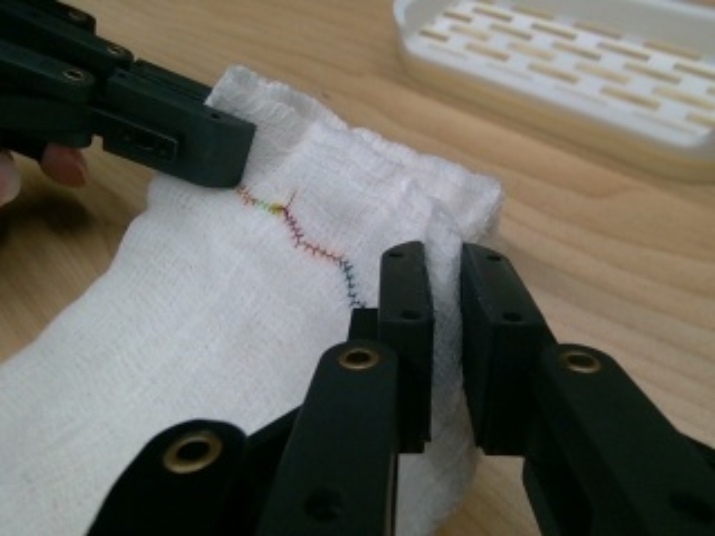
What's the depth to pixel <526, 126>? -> From the lens, pixel <526, 126> is about 188mm away.
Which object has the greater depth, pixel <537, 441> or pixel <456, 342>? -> Between pixel <537, 441> and pixel <456, 342>, the more distant from the lens is pixel <456, 342>.
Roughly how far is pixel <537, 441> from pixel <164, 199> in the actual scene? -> Taking depth into account, pixel <537, 441> and pixel <164, 199> are 141mm apart.
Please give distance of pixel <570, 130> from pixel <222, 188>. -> Pixel <570, 130> and pixel <222, 188> sit about 126mm from each other.
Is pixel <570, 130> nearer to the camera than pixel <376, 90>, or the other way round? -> Of pixel <570, 130> and pixel <376, 90>, the one nearer the lens is pixel <570, 130>.
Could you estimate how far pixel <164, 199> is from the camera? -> The depth of pixel <164, 199> is 167mm.
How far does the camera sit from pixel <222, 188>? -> Pixel <222, 188> is at a depth of 158mm.
